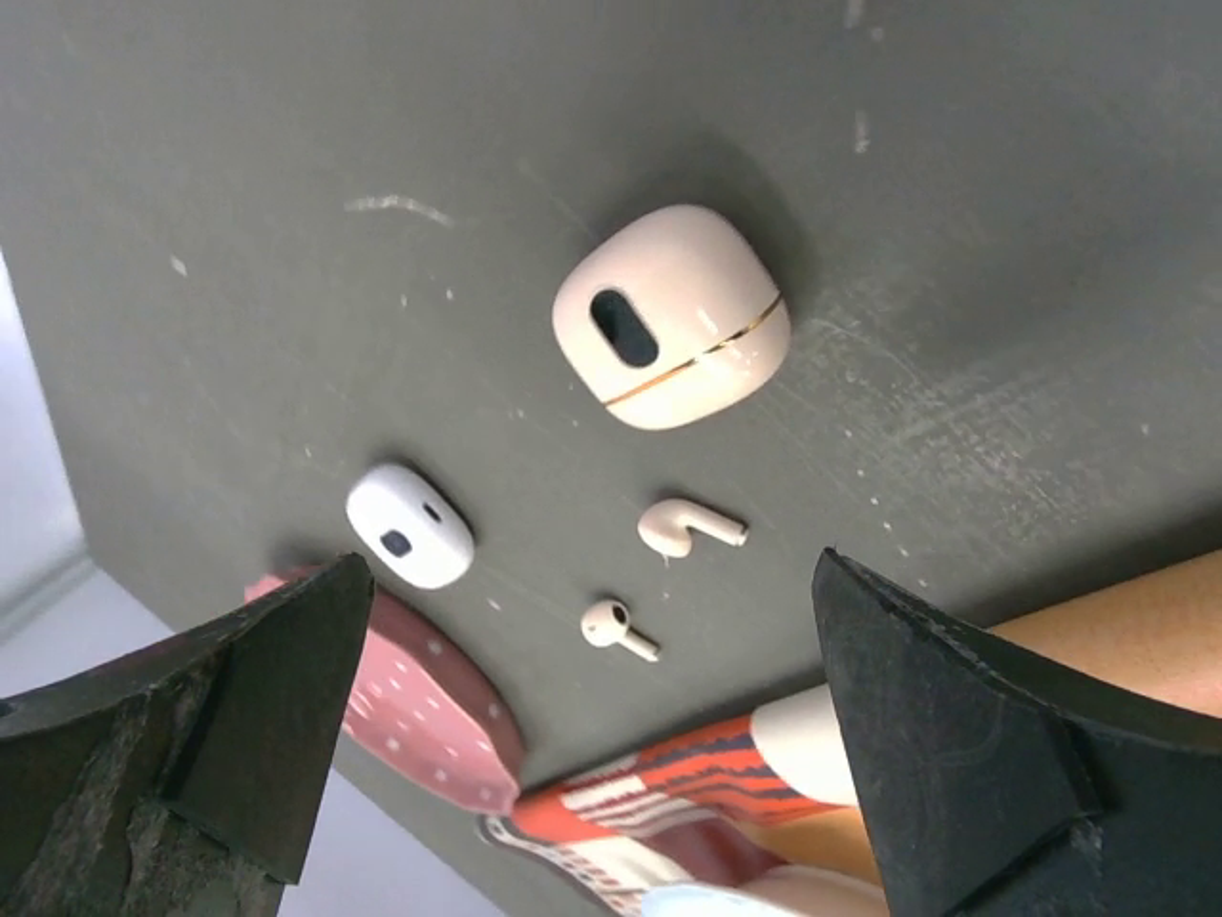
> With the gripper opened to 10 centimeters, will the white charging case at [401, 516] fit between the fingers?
Yes
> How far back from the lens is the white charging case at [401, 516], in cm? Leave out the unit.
27.8
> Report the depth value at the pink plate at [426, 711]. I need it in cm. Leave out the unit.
44.0
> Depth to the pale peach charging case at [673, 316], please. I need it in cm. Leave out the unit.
15.3
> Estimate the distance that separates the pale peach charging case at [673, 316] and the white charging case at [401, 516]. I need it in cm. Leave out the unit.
16.2
